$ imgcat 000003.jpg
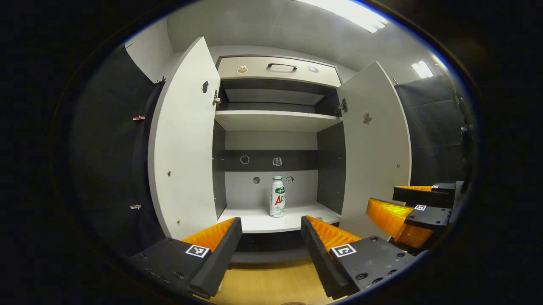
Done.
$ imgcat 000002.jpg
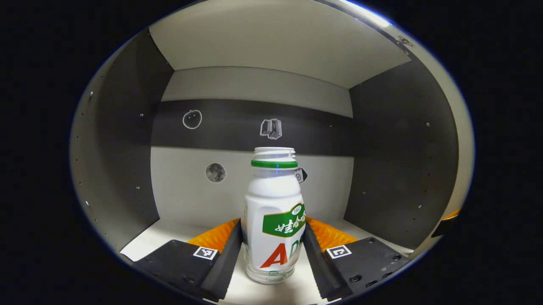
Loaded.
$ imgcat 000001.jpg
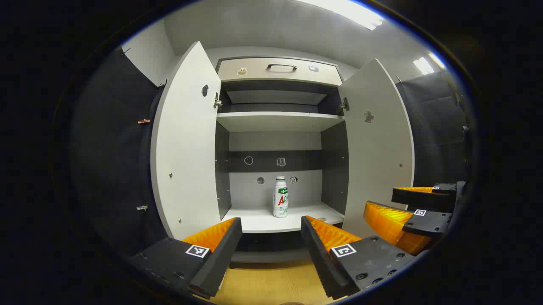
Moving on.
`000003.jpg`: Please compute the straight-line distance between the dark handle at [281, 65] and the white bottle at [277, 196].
Around 60.9 cm, point to point.
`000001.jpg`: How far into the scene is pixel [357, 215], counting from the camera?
Looks like 35.3 cm.
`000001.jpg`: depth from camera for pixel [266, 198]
Close to 68.0 cm.
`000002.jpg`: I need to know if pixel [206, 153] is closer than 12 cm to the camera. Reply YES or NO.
NO
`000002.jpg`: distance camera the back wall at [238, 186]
The camera is 25.6 cm from the back wall at [238, 186].
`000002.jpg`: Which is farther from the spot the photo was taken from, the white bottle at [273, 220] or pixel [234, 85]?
It would be pixel [234, 85].
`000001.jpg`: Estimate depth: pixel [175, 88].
It's about 17.5 cm away.
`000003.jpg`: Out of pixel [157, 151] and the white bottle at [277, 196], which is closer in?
Pretty sure it's pixel [157, 151].
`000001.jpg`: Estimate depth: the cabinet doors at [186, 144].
24.7 cm, roughly.
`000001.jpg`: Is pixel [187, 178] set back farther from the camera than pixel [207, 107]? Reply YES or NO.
NO
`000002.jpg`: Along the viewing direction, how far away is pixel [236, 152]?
Approximately 25.4 cm.
